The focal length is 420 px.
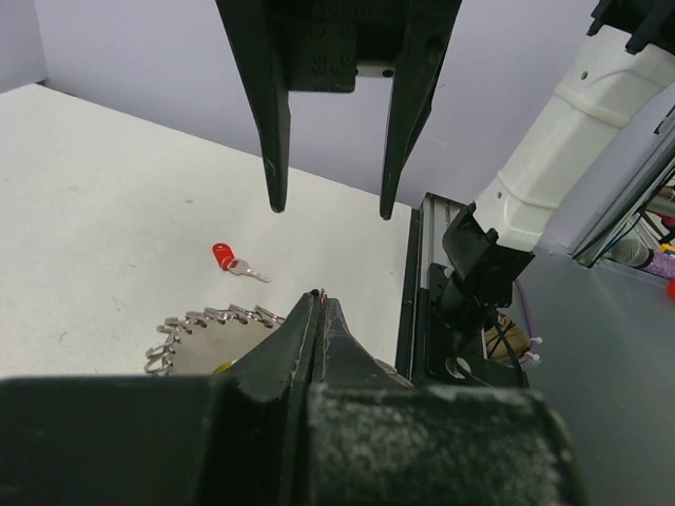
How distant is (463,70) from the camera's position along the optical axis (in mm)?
622

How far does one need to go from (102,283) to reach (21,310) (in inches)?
2.91

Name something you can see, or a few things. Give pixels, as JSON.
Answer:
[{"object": "keyring", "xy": [223, 255]}]

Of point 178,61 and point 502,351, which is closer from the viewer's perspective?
point 502,351

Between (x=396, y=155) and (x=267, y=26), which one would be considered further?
(x=396, y=155)

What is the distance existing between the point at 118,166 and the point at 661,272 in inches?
36.95

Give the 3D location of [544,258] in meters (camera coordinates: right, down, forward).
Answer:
(0.358, 0.002, 0.704)

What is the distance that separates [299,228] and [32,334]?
1.098 ft

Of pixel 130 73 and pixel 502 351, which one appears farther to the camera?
pixel 130 73

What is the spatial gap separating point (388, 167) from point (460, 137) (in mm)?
543

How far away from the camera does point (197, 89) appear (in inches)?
28.47

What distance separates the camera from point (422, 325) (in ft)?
1.643

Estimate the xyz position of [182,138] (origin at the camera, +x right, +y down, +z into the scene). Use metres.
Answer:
(-0.260, -0.204, 0.706)

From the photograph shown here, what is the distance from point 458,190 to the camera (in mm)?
742

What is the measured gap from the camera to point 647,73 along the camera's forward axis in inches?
12.01

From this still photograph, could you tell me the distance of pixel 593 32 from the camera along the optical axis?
32.8 centimetres

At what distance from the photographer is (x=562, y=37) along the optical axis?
57.2 cm

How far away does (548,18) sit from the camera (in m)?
0.562
